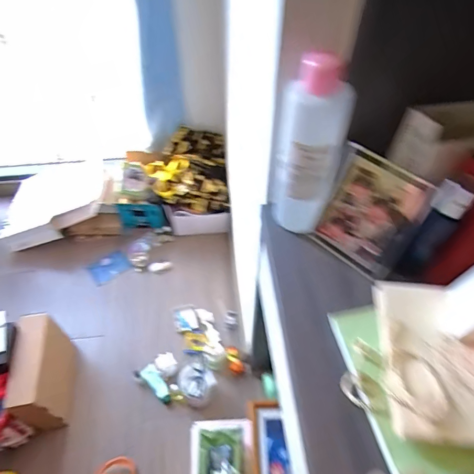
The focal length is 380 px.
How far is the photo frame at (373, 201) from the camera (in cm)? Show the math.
Edges: (395, 165), (343, 260)
Physical size ≈ 15.6 cm
Size in the image = √((395 − 343)² + (260 − 165)²) = 108 px
Depth = focal length × physical size ÷ size in the image = 380 × 15.6 ÷ 108 = 54.9 cm
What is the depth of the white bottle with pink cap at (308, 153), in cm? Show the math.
Edges: (330, 52), (287, 230)
Physical size ≈ 25.7 cm
Size in the image = √((330 − 287)² + (230 − 52)²) = 183 px
Depth = focal length × physical size ÷ size in the image = 380 × 25.7 ÷ 183 = 53.4 cm
